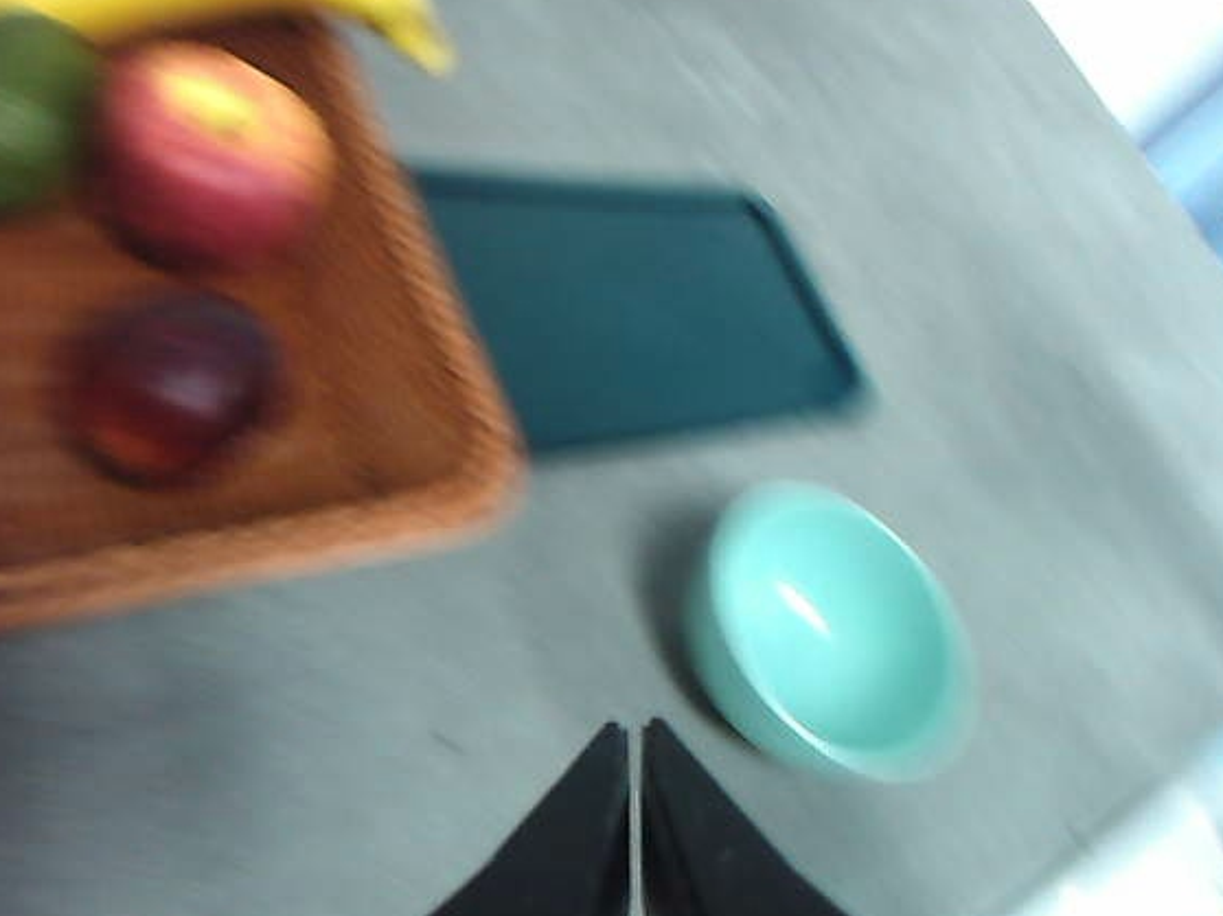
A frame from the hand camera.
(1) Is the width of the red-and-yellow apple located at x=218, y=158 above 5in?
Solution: No.
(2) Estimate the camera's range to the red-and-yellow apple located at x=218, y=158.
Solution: 13.0in.
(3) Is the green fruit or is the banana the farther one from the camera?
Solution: The banana.
